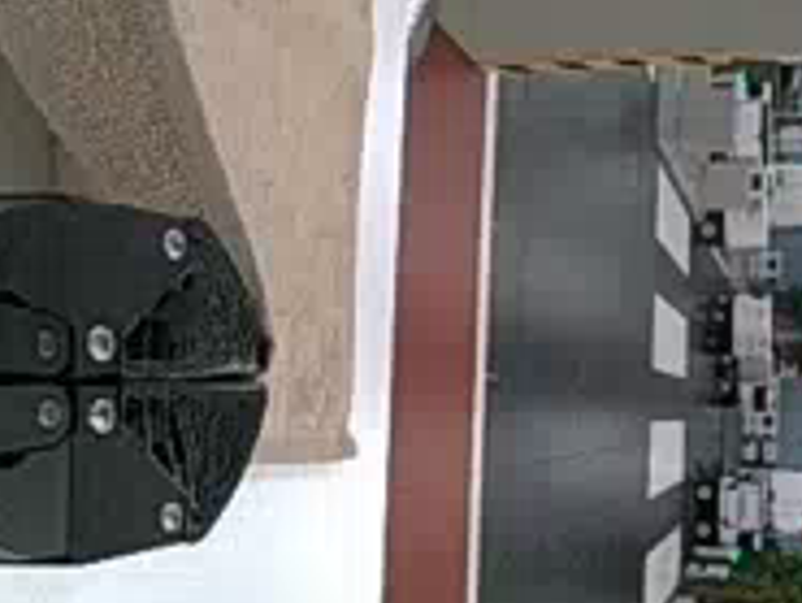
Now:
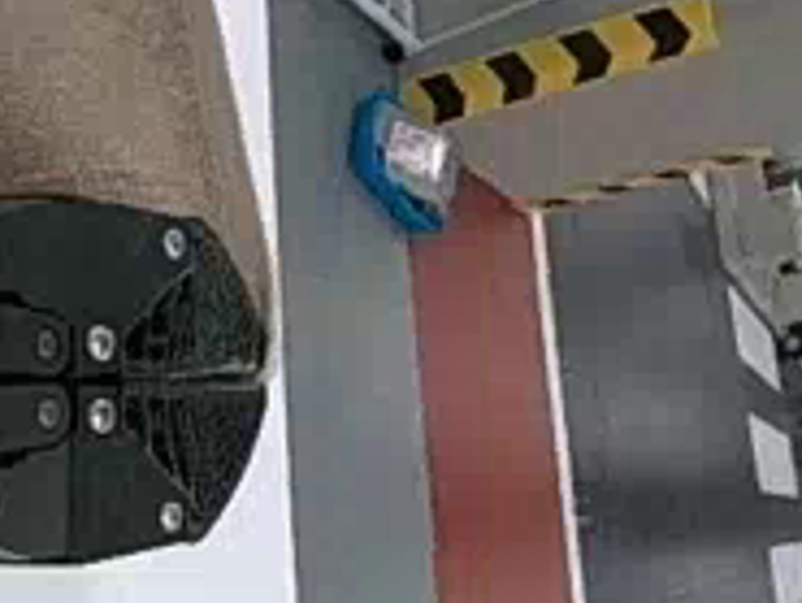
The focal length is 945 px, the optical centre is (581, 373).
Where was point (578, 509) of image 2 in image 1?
[489, 366]
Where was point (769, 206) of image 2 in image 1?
[711, 91]
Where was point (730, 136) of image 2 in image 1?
[695, 40]
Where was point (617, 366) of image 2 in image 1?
[544, 234]
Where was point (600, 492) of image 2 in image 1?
[511, 351]
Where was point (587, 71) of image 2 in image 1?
out of view
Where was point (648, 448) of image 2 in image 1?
[559, 316]
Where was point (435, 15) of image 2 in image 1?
out of view
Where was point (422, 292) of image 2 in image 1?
hidden
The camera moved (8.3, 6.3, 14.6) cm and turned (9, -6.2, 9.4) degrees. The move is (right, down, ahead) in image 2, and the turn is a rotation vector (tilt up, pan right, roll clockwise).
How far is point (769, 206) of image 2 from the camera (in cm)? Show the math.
Match in image 1: (711, 91)
Lens distortion: small
With the camera's turn undone = (711, 91) rotated by (-9, 6.2, -9.4) degrees = (775, 217)
Parallax in y = 217 − 206 = 11 px
Pixels from centre = 217 − 373 = -156 px
Depth = (focal length × move down − pixels from centre × move ahead) ÷ parallax = (945 × 6.3 − (-156) × 14.6) ÷ 11 = (5953.5 − (-2277.6)) ÷ 11 = 8231.1 ÷ 11 = 748.3 cm
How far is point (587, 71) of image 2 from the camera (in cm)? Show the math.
Match in image 1: out of view, so can't triangulate
Depth by eye ≈ 220.2 cm
